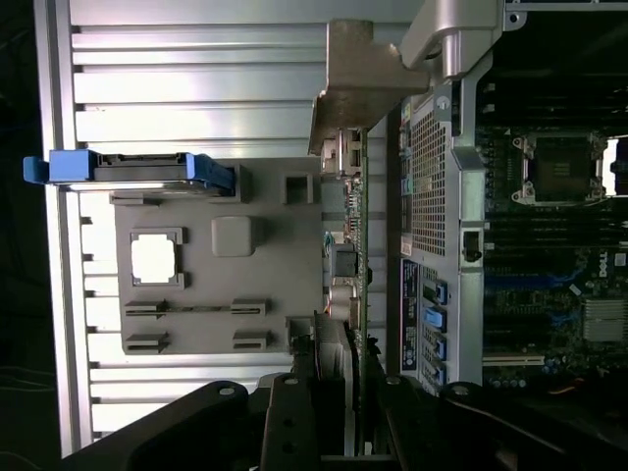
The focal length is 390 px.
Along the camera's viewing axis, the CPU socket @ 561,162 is 39.4 cm out.
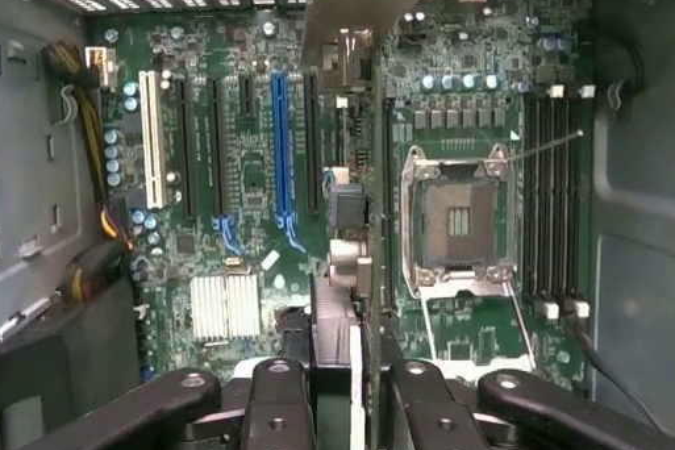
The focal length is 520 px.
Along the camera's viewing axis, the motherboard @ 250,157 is 33.9 cm out.
